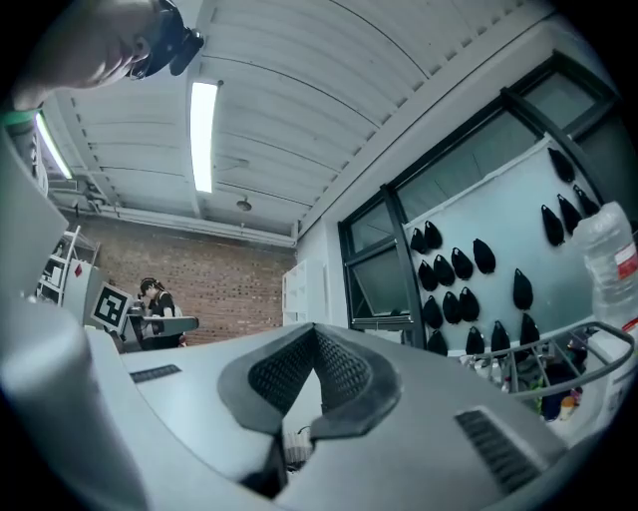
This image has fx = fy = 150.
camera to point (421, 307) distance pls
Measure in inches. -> 43.9
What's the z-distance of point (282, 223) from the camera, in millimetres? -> 2939
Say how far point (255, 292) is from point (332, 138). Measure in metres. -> 2.572
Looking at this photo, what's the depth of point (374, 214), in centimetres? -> 200.5
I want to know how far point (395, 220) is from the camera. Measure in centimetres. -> 147.2
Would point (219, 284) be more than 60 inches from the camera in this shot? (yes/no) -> yes
